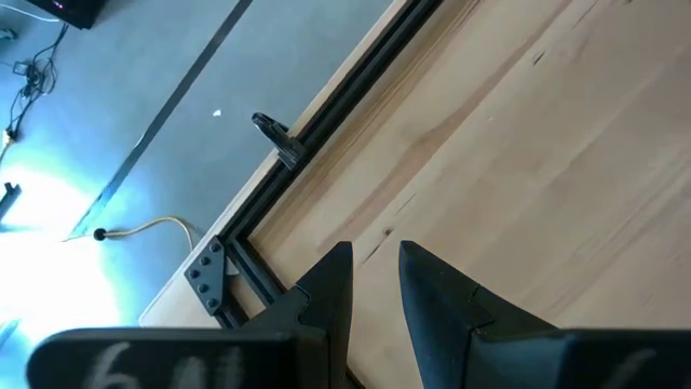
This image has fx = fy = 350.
**Compute the distance from the fingertips to the black frame rail at x=231, y=244. Answer in a sentence.**
The straight-line distance between the gripper tips and the black frame rail at x=231, y=244 is 299 millimetres.

